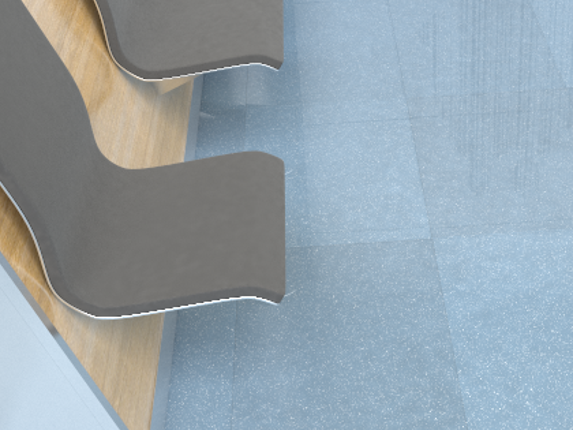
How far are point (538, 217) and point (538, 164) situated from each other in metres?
0.26

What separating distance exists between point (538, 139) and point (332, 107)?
25.1 inches

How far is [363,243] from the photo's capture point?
3.08m

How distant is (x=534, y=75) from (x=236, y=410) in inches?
65.5

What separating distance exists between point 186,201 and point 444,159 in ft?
3.42

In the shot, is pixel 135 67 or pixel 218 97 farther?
pixel 218 97

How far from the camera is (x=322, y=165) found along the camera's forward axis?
3.40 metres

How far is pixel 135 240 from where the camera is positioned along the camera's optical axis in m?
2.49

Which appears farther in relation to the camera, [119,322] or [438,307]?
[438,307]

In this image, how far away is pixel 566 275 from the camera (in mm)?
2911

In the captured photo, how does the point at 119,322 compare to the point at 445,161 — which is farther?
the point at 445,161

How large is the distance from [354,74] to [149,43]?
0.83m

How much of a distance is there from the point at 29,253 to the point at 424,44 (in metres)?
2.04

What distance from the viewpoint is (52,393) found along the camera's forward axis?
2.34 m

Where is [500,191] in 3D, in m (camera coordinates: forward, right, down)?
(3.23, 0.57, -0.06)

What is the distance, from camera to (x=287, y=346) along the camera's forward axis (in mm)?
2777

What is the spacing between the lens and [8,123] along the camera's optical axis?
7.29ft

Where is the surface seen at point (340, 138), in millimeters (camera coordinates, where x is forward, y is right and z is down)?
(3514, 157, -223)

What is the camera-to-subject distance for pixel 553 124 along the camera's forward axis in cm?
349

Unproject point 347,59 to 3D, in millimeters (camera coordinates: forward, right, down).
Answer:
(3923, 198, -508)

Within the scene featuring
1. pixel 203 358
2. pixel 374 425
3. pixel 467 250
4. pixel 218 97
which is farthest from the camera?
pixel 218 97

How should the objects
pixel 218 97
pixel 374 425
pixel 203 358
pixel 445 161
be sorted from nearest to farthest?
pixel 374 425
pixel 203 358
pixel 445 161
pixel 218 97

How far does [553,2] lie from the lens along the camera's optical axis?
418 centimetres
